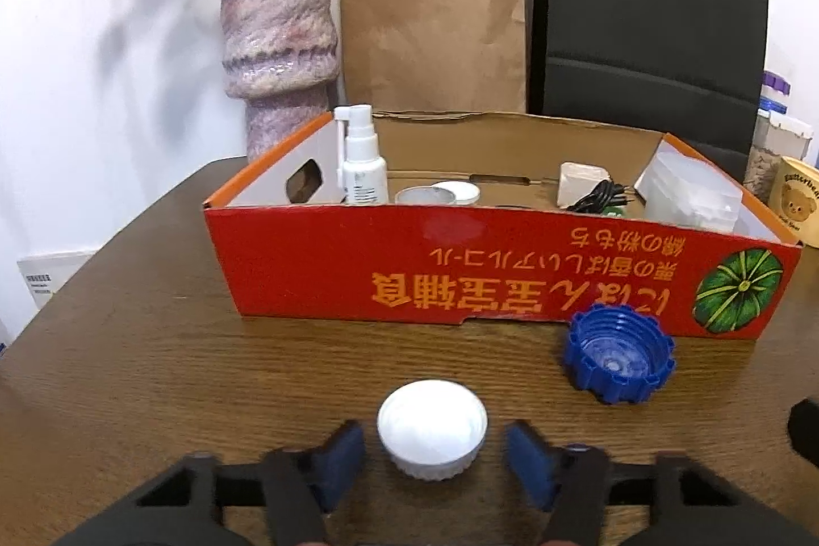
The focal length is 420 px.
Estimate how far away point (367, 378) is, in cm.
20.0
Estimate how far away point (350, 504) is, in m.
0.148
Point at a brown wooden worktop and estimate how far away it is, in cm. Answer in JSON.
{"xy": [157, 366], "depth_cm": 20.2}
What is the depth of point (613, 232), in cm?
17.9
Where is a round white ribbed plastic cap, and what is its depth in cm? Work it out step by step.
Pixel: (432, 429)
Edge pixels: (377, 430), (487, 430)
Apparent size = 487 - 377 = 110 px
Physical size ≈ 4.1 cm
Depth = focal length × physical size / apparent size = 420 × 4.1 / 110 = 15.7 cm
